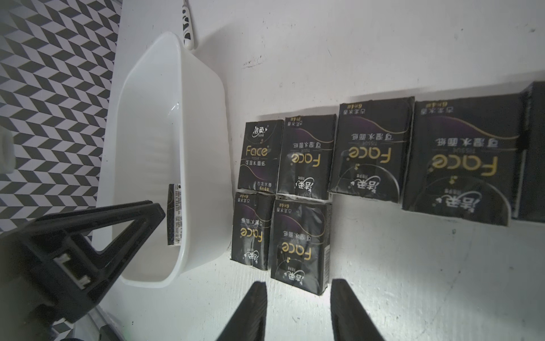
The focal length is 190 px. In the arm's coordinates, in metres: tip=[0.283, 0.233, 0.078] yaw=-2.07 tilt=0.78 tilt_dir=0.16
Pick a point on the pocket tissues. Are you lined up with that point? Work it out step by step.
Pocket tissues: pixel (257, 156)
Going straight down, the gripper lands at: (324, 261)
Gap right in the image ≈ -0.057 m
Gap up in the image ≈ 0.076 m
Image right, in the arm's axes = (cos(yaw), sin(yaw)) = (cos(-2.07), sin(-2.07)) = (-0.479, -0.878)
Image up, in the arm's axes = (-sin(yaw), cos(yaw)) = (0.878, -0.479)
Move = gap right · image right + gap up · image up = -0.057 · (-0.479, -0.878) + 0.076 · (0.878, -0.479) = (0.094, 0.014) m
Target = tip + move = (0.283, 0.233) + (0.094, 0.014) = (0.377, 0.247) m
Distance to move = √(0.094² + 0.014²) = 0.095 m
Lined up (within 0.02 m)? 0.095 ≥ 0.02, so no
